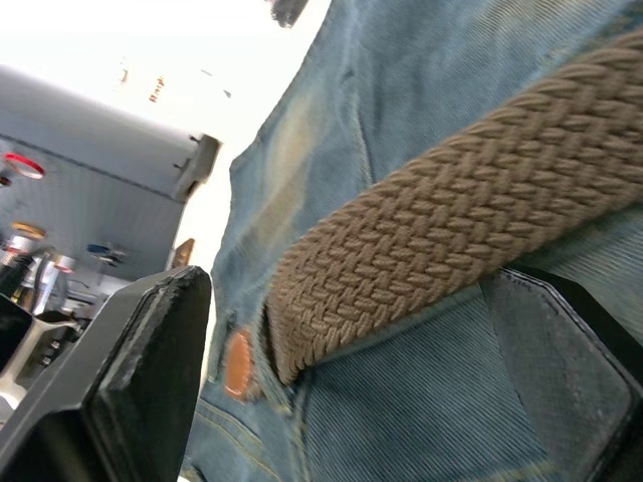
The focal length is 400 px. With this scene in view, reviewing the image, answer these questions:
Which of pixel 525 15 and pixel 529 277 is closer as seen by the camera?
pixel 529 277

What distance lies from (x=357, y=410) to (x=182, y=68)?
0.68m

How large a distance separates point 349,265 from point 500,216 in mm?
40

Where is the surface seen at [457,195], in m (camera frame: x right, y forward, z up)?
(0.032, 0.092, 0.010)

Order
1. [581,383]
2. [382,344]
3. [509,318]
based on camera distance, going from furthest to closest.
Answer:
[382,344] > [509,318] > [581,383]

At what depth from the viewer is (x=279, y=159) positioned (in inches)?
14.18

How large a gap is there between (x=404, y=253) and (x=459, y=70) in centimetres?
8.7

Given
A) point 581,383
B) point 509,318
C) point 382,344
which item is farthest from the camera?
point 382,344

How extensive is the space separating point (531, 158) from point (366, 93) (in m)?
0.14

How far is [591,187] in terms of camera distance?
0.08 meters

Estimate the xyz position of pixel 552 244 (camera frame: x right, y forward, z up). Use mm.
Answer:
(53, 90, -1)

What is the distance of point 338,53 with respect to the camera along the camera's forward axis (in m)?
0.30

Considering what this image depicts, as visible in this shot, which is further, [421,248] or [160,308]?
[421,248]

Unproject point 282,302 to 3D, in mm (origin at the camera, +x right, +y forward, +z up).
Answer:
(-12, 122, -20)

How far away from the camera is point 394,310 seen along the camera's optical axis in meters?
0.10

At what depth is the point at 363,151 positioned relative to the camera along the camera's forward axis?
199mm

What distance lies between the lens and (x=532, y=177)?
0.280 feet

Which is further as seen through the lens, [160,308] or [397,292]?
[397,292]

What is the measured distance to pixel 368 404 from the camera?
4.66 inches

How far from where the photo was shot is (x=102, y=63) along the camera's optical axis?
64.9 centimetres

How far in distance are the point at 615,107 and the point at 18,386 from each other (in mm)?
316

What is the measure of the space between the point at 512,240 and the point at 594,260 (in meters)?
0.02

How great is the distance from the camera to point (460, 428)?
98 mm
